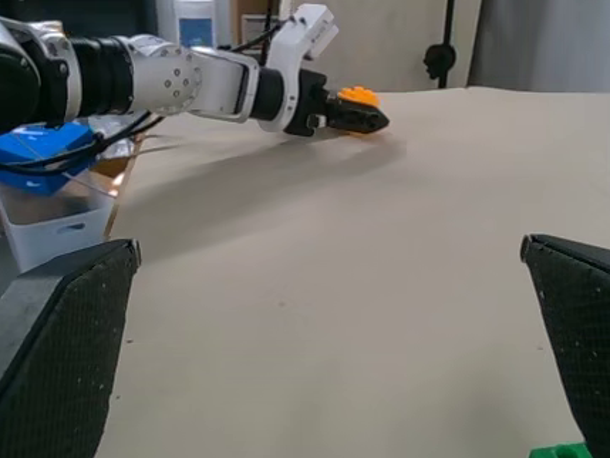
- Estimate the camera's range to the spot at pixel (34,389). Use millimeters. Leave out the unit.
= 64
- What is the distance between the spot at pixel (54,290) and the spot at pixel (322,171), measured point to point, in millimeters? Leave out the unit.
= 436
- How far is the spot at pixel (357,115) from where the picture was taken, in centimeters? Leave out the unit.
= 55.1
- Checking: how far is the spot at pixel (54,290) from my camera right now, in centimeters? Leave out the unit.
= 7.3
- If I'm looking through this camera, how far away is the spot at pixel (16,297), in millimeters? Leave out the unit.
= 73
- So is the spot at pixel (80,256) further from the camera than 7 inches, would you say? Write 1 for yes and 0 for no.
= 0
